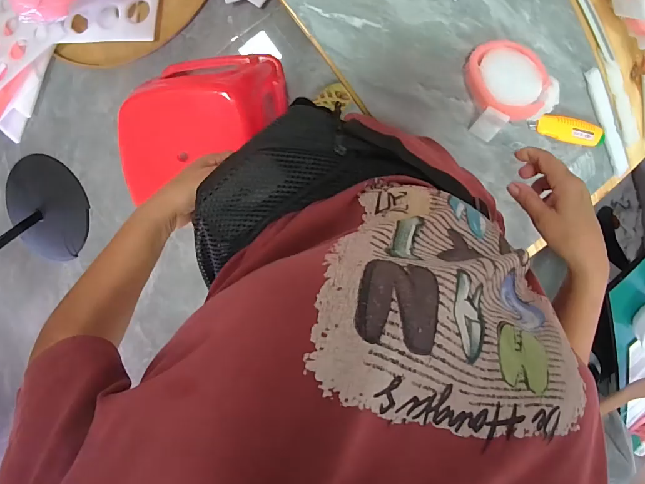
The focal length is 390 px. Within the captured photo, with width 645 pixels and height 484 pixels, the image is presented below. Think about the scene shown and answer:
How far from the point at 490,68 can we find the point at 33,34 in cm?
129.5

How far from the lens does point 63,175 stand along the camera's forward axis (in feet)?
3.94

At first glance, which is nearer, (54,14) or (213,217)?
(213,217)

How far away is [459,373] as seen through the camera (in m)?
0.17

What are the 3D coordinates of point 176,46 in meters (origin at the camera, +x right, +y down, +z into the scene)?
(-0.456, -0.600, 1.021)

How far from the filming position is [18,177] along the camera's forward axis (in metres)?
1.19

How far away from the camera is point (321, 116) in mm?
310

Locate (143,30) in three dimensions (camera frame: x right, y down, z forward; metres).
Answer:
(-0.561, -0.647, 0.967)

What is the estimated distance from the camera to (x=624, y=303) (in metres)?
0.64

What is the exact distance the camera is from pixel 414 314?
16.3cm

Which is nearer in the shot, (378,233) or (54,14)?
(378,233)

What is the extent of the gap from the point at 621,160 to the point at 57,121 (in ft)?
5.26

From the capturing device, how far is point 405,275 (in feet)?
0.58

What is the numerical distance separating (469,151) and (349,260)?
1.222ft

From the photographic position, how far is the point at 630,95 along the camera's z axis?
0.46 meters

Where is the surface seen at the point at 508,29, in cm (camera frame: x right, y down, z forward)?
(25.1, -27.2, 40.7)

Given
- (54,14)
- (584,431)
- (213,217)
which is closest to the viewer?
(584,431)

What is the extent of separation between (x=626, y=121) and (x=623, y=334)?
51.1cm

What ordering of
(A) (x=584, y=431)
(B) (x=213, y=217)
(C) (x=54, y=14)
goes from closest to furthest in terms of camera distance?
(A) (x=584, y=431) → (B) (x=213, y=217) → (C) (x=54, y=14)

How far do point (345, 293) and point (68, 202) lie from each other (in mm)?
1497

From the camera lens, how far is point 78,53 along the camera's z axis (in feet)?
3.15

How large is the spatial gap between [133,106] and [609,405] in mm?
1376

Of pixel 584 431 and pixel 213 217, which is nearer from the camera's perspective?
pixel 584 431
